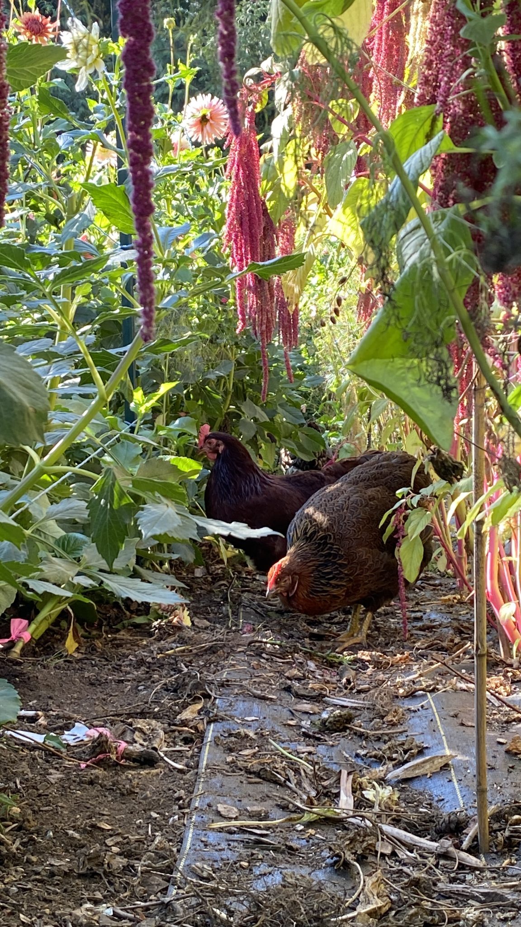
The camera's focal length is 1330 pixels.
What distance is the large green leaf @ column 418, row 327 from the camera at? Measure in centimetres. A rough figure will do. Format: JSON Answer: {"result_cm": 143}
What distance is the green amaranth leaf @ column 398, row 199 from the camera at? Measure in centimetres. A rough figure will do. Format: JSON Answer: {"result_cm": 145}
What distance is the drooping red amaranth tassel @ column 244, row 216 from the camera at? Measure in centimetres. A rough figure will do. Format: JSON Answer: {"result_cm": 252}
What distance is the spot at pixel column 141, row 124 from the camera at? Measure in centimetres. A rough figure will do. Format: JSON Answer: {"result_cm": 124}
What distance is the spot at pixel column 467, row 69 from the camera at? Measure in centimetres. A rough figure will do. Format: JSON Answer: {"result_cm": 144}
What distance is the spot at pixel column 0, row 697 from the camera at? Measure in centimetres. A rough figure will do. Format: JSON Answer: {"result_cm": 210}
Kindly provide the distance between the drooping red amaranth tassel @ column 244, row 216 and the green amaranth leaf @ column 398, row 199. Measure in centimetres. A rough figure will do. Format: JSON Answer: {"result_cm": 110}
